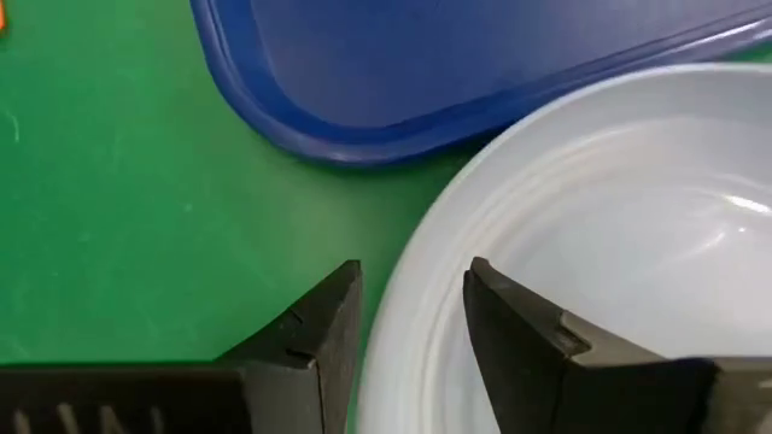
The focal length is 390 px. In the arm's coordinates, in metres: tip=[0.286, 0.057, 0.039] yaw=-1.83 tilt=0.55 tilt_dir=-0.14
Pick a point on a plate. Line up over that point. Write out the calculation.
Plate: pixel (603, 241)
Spot straight below the gripper: (420, 286)
Offset right in the image ≈ 0.074 m
Offset up in the image ≈ 0.018 m
Image right, in the arm's axes = (cos(yaw), sin(yaw)) = (cos(-1.83), sin(-1.83)) = (-0.256, -0.967)
Image up, in the arm's axes = (-sin(yaw), cos(yaw)) = (0.967, -0.256)
Move = offset right × image right + offset up × image up = 0.074 × (-0.256, -0.967) + 0.018 × (0.967, -0.256) = (-0.002, -0.076) m
Target = tip + move = (0.286, 0.057) + (-0.002, -0.076) = (0.284, -0.019) m
Distance to move = √((-0.002)² + (-0.076)²) = 0.076 m
Lined up before moving (within 0.02 m)? 0.076 ≥ 0.02, so no
